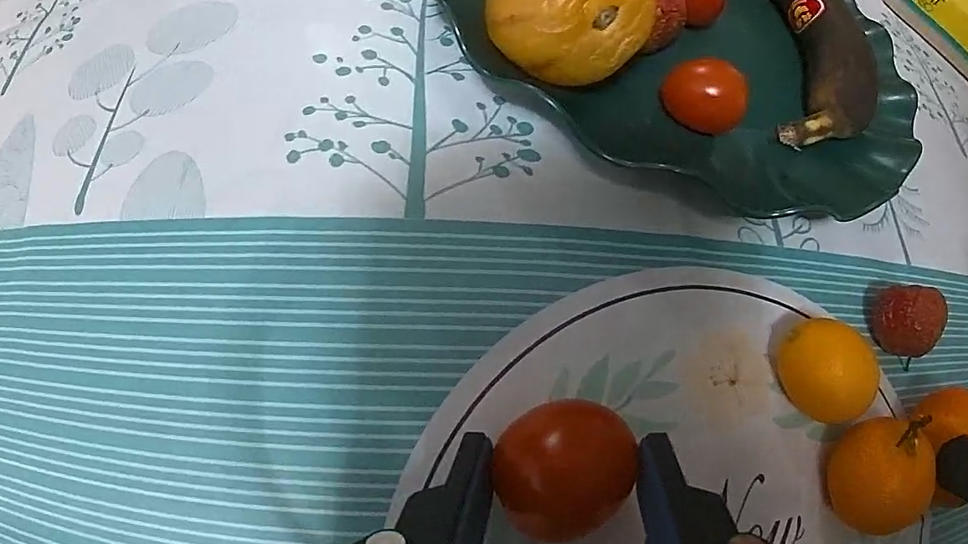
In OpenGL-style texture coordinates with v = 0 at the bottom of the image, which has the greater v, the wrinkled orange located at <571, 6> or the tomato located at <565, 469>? the wrinkled orange
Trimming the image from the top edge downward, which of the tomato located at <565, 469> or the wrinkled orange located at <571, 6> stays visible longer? the tomato
